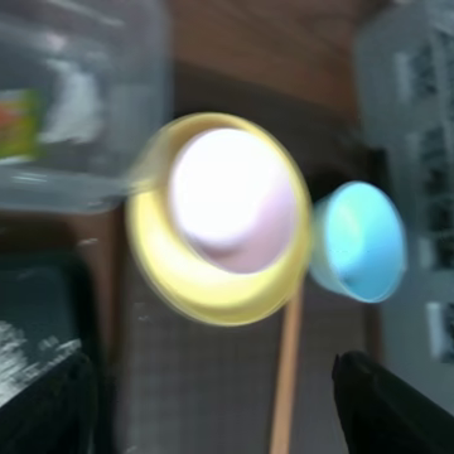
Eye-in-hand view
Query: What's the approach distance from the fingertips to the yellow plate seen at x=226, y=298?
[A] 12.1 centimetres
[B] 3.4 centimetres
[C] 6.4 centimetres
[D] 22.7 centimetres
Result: [D]
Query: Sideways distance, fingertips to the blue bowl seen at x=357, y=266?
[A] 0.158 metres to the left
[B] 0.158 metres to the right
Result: [B]
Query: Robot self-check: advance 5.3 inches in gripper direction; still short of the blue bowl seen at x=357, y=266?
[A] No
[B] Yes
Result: [B]
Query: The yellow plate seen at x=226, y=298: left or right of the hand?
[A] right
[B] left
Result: [A]
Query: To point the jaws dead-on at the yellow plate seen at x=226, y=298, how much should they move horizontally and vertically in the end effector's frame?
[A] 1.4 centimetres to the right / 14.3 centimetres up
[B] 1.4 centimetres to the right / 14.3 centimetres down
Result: [B]
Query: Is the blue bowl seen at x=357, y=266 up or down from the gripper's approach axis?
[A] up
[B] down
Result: [B]
